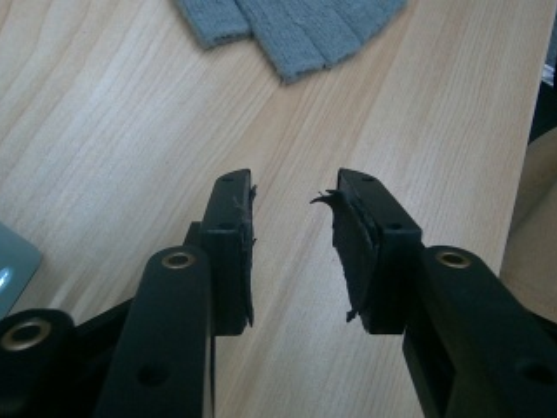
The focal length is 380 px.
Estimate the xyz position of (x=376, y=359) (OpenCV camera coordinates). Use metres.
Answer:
(0.039, 0.060, 0.151)

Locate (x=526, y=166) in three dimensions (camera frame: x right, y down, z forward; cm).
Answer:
(17.5, -3.0, 27.0)

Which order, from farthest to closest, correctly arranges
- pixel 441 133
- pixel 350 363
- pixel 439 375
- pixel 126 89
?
pixel 441 133
pixel 126 89
pixel 350 363
pixel 439 375

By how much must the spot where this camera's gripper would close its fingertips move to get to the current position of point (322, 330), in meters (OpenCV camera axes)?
(0.015, 0.053, 0.043)

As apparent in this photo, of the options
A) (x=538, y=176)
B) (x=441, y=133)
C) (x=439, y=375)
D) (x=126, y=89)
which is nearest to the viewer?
(x=439, y=375)

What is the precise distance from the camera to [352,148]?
0.180 m

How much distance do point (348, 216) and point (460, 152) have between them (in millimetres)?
121

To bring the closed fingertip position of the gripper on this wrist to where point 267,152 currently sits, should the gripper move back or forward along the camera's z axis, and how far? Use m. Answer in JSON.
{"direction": "forward", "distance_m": 0.063}

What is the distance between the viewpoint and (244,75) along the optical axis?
7.17 inches

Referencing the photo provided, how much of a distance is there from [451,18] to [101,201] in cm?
21.5

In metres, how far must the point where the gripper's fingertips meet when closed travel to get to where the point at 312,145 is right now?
0.074

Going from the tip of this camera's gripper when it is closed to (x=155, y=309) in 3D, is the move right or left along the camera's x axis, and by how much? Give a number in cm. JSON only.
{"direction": "left", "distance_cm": 2.3}

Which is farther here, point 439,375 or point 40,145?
point 40,145

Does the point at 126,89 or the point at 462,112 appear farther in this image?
the point at 462,112

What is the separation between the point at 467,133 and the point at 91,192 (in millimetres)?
181

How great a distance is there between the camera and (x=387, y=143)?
0.604 feet

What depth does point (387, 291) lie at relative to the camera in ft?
0.274

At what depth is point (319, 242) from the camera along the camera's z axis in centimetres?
16.2

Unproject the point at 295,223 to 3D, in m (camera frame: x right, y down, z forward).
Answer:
(0.007, 0.006, 0.162)

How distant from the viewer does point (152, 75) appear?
0.569 ft

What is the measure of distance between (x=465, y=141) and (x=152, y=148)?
0.153m

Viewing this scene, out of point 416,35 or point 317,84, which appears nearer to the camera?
point 317,84

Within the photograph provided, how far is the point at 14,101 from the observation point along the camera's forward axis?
15.7cm

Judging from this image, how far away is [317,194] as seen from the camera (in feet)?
0.554

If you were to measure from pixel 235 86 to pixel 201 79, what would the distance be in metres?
0.017

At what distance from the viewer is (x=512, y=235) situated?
0.715 ft

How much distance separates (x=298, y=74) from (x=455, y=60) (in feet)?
0.307
